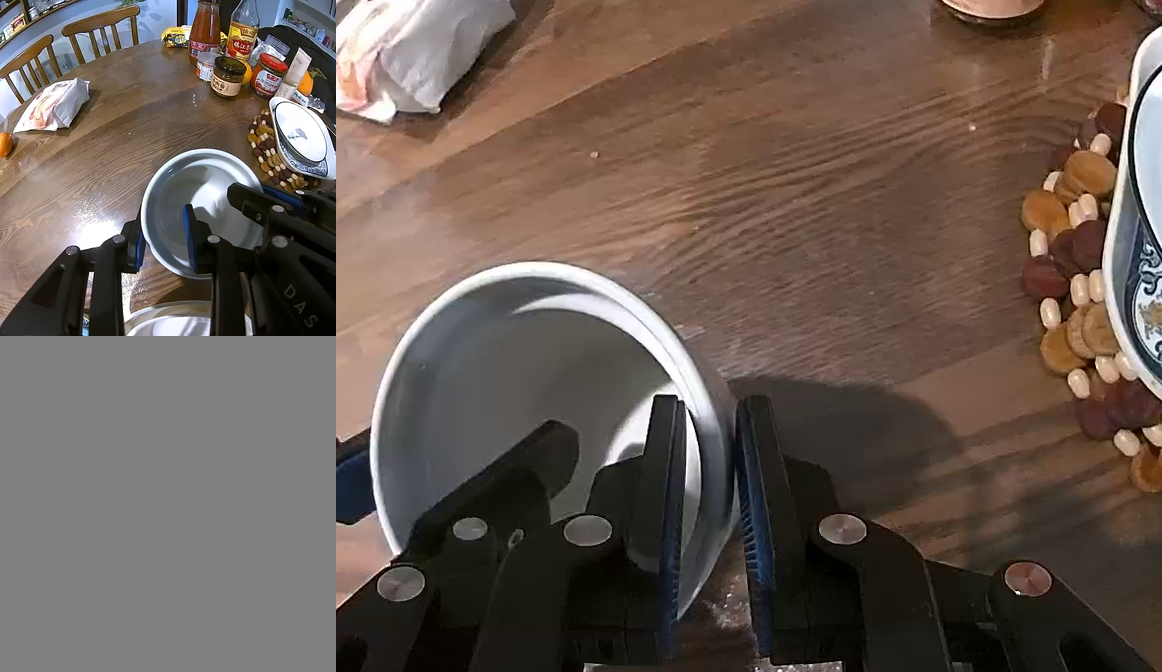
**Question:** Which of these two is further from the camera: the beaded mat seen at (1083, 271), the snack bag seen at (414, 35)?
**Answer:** The snack bag.

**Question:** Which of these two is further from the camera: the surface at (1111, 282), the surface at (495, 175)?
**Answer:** The surface at (495, 175).

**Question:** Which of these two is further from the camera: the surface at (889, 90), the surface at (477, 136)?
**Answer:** The surface at (477, 136).

